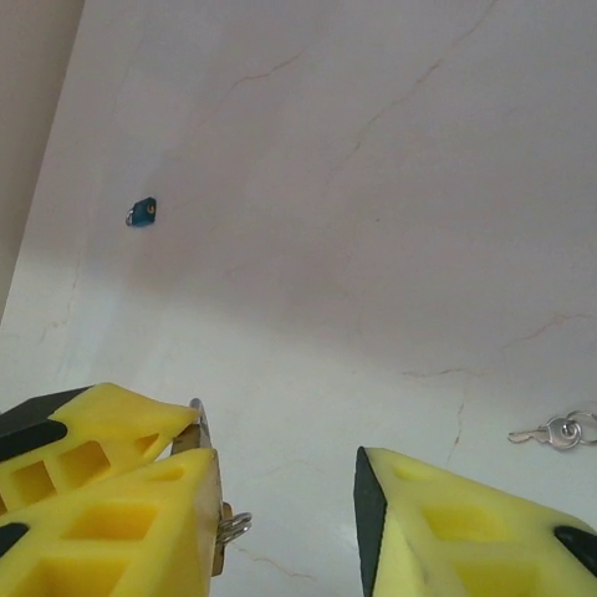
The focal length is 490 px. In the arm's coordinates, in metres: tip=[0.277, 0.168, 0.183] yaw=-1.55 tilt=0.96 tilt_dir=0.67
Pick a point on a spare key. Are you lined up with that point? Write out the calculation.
Spare key: at (565, 430)
Where the gripper would land if lowered vertically: (534, 444)
Offset right in the picture ~ 0.013 m
Offset up in the picture ~ 0.006 m
Picture right, in the arm's axes = (cos(yaw), sin(yaw)) = (cos(-1.55), sin(-1.55)) = (0.021, -1.000)
Picture up, in the arm's axes = (-sin(yaw), cos(yaw)) = (1.000, 0.021)
Move = offset right * picture right + offset up * picture up = 0.013 * (0.021, -1.000) + 0.006 * (1.000, 0.021) = (0.006, -0.013) m
New position = tip + move = (0.277, 0.168) + (0.006, -0.013) = (0.283, 0.155) m
Distance to move = sqrt(0.006**2 + (-0.013)**2) = 0.014 m
Lined up (within 0.02 m)? 0.014 < 0.02, so yes
